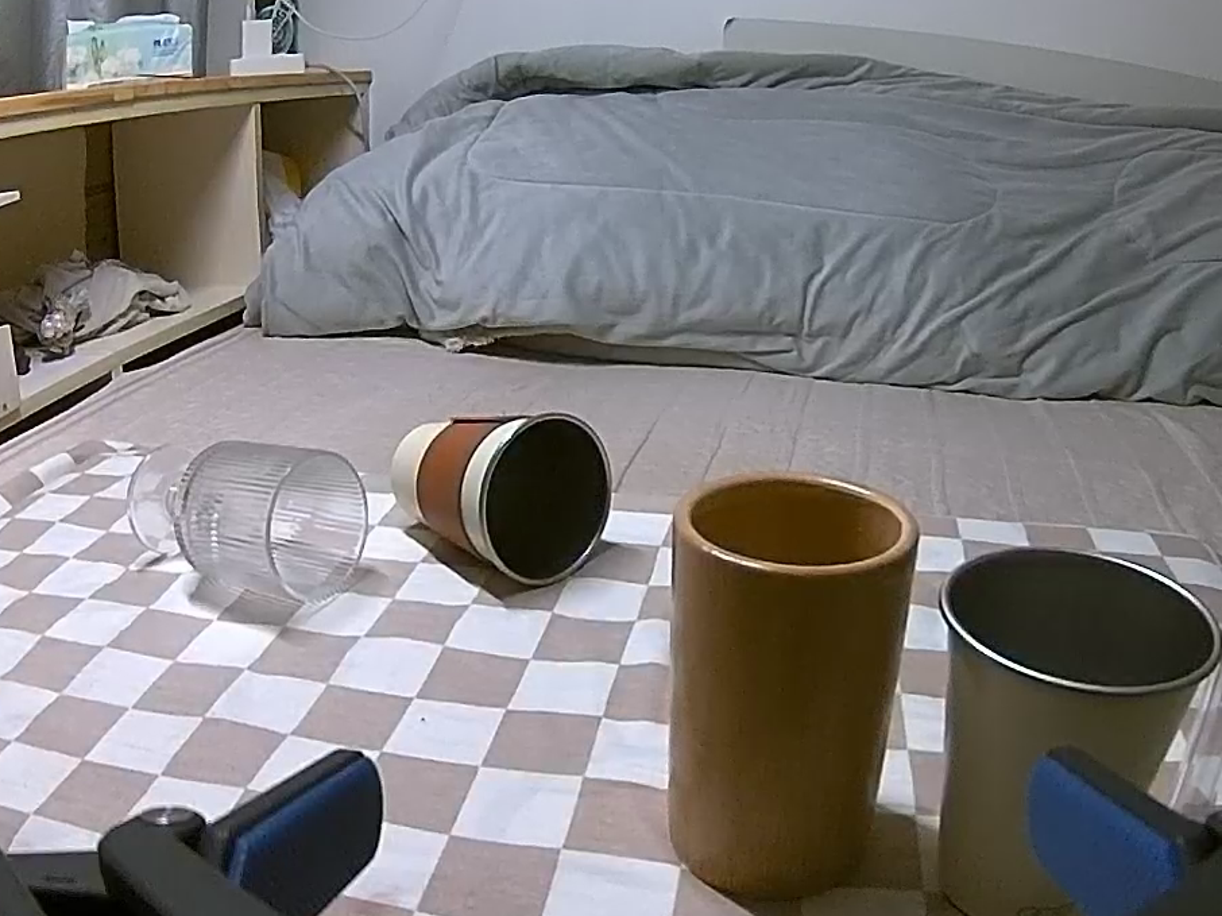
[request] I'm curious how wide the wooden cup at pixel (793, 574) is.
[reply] About 64 mm.
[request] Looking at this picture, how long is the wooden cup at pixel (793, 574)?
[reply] About 133 mm.
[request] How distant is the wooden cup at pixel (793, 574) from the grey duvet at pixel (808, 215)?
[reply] About 935 mm.
